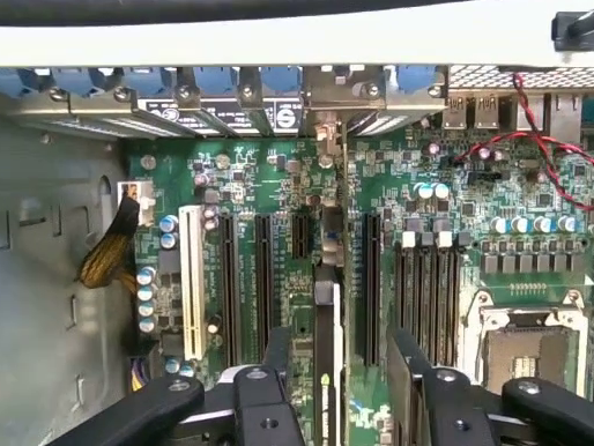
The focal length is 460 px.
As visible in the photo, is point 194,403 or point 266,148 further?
point 266,148

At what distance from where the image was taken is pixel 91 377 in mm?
225

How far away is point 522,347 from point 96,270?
24.0cm

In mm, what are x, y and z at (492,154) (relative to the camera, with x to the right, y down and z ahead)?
(108, -38, 248)

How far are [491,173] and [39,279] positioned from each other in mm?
231

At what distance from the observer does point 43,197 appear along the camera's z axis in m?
0.18

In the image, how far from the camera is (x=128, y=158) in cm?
25.9

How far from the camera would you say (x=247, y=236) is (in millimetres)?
262

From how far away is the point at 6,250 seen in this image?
160mm

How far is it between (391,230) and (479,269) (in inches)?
2.28

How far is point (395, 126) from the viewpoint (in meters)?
0.19

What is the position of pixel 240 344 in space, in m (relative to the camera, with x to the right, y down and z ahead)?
(-0.032, 0.070, 0.264)

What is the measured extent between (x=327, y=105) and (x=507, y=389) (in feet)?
0.32

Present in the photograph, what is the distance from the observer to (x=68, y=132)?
19.3cm

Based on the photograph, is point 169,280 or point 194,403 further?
point 169,280

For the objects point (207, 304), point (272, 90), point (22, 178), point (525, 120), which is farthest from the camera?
point (207, 304)

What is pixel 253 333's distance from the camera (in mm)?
266

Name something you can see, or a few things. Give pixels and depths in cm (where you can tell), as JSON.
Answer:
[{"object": "CPU socket", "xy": [526, 354], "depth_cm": 27.0}, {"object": "red-black wire", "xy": [534, 134]}, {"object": "gpu", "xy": [326, 377]}]
